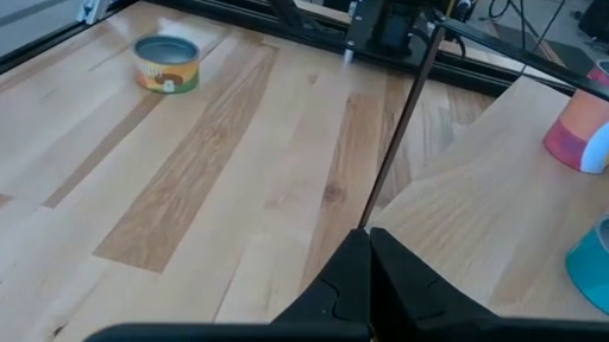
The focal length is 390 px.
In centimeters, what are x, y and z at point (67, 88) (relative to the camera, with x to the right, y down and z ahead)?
(-22.8, -8.0, 38.3)

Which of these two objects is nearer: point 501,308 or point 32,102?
point 501,308

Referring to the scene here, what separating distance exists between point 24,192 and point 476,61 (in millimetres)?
585

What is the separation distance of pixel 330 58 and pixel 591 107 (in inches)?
12.72

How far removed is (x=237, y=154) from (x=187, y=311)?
0.156 metres

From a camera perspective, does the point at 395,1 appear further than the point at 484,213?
Yes

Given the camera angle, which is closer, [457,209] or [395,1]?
[457,209]

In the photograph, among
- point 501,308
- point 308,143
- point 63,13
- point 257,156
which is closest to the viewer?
point 501,308

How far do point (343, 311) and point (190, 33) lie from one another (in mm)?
527

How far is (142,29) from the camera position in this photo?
505 mm

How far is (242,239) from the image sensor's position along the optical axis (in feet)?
0.926

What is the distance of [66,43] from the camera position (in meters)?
0.446

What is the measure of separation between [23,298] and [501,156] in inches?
14.63

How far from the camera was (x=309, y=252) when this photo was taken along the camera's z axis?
283mm

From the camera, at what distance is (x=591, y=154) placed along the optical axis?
0.335m

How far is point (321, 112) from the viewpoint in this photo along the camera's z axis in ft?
1.417

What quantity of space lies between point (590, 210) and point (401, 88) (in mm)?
275

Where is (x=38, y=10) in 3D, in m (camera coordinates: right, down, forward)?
(-0.325, -0.197, 0.491)

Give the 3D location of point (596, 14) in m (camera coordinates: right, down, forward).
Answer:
(3.144, -1.687, 3.942)

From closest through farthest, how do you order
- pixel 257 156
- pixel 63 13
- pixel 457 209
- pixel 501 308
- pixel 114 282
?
pixel 501 308, pixel 114 282, pixel 457 209, pixel 257 156, pixel 63 13

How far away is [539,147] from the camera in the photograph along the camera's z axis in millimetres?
366

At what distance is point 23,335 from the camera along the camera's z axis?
21.0 centimetres

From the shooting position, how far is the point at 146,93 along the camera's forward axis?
15.84 inches
